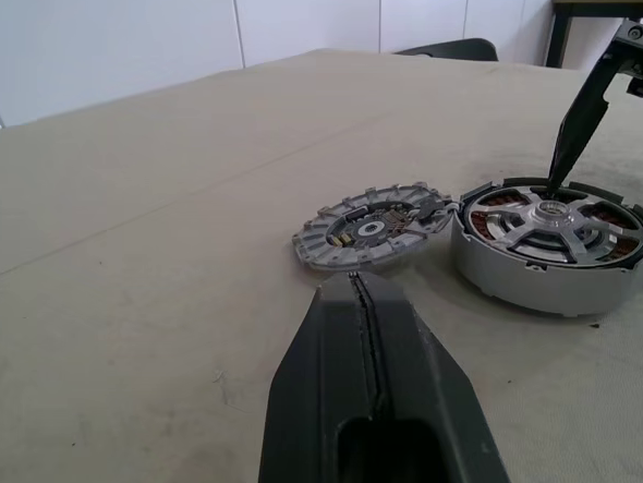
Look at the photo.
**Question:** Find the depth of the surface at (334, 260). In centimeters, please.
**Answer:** 21.8 cm

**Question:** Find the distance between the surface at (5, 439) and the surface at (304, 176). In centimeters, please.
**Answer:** 24.6 cm

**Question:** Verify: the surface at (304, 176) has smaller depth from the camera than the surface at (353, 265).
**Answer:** no

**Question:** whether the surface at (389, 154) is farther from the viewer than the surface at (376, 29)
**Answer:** no

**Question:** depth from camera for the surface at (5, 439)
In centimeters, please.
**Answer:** 15.3 cm

